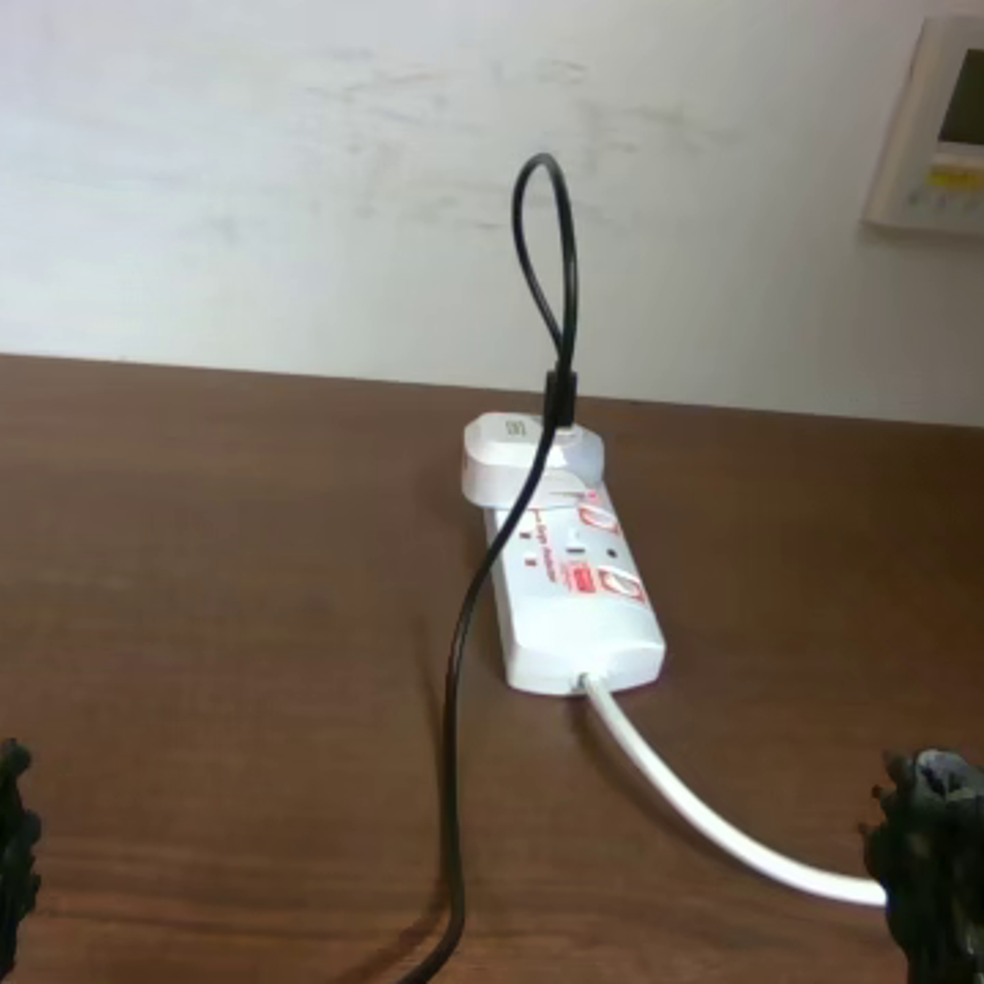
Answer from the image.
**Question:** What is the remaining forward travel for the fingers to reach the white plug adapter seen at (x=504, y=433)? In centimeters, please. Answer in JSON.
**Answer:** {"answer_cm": 33}

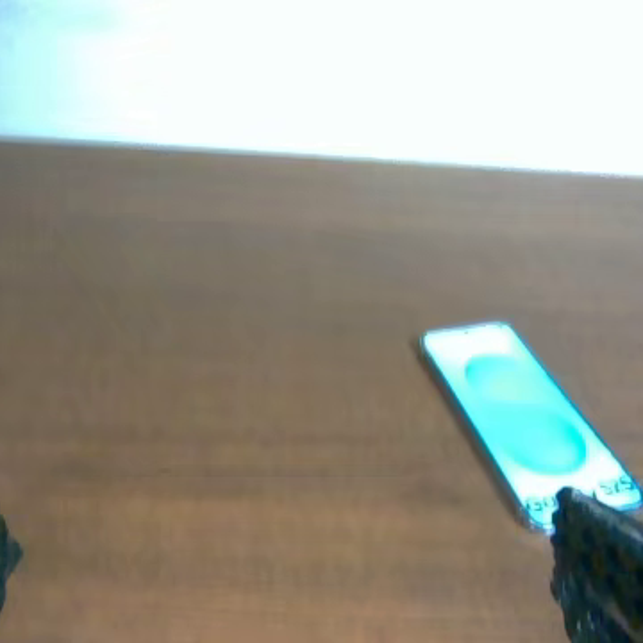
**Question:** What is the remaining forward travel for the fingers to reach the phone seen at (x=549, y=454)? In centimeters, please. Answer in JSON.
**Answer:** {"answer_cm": 19}

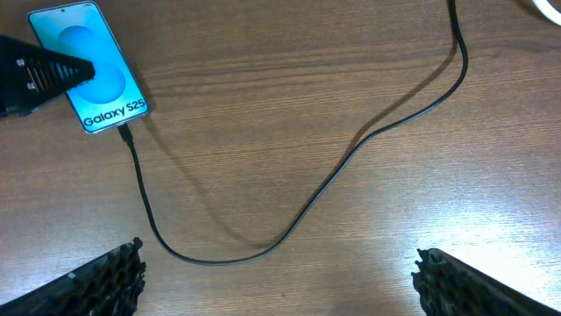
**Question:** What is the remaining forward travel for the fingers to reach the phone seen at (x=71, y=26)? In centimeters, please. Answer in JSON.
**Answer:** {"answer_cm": 27}

